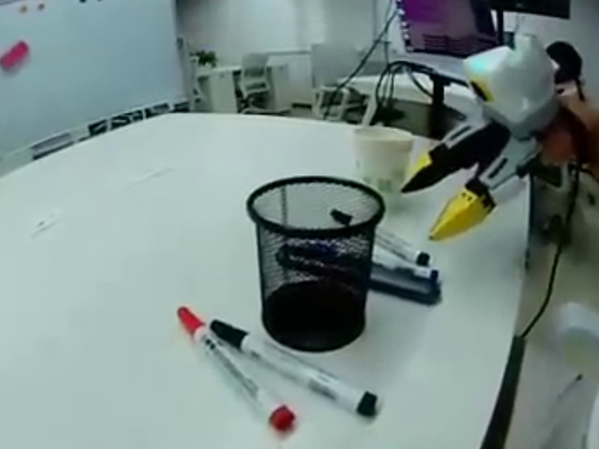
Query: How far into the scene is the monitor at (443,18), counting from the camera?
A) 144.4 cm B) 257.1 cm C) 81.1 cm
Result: C)
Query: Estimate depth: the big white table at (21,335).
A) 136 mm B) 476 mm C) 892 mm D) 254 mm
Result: D)
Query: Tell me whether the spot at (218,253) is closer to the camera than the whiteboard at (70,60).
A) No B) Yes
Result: B)
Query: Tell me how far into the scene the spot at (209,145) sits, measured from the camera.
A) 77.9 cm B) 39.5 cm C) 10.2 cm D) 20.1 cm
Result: A)
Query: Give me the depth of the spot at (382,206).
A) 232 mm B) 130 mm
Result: A)
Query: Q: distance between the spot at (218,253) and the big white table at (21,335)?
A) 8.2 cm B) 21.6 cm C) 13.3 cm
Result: B)
